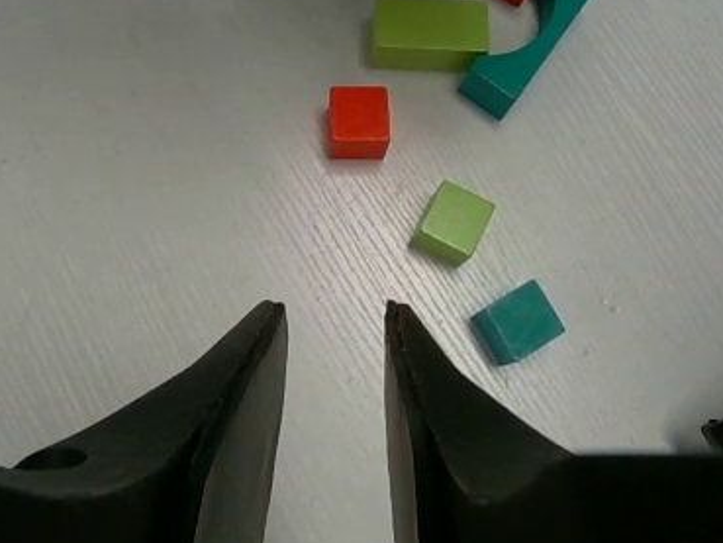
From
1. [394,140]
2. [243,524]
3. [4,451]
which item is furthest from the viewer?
[394,140]

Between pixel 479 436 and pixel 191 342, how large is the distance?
0.829 feet

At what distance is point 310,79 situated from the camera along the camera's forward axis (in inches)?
13.66

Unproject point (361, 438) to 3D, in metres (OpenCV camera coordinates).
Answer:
(0.000, 0.069, 0.321)

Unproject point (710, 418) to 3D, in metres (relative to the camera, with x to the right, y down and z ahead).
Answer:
(0.152, 0.064, 0.334)

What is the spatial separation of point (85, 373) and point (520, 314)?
0.18m

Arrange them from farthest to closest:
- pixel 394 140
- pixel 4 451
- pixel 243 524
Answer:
pixel 394 140 → pixel 4 451 → pixel 243 524

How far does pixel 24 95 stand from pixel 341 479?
0.709ft

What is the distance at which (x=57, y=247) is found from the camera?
0.33 m

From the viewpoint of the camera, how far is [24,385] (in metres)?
0.32

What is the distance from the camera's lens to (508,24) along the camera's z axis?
359mm

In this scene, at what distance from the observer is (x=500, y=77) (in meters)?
0.33

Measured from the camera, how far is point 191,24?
34.7cm

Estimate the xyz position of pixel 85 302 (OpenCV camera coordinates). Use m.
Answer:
(-0.116, 0.013, 0.322)

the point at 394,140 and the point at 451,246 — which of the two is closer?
the point at 451,246

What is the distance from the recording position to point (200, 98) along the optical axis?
13.44 inches

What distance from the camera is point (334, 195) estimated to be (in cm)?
33.8

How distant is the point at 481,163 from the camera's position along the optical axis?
1.136ft

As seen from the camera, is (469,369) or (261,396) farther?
(469,369)

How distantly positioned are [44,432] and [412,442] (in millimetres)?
267

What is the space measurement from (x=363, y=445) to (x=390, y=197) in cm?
10.7

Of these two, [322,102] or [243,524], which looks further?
[322,102]

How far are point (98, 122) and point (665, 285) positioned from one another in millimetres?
262
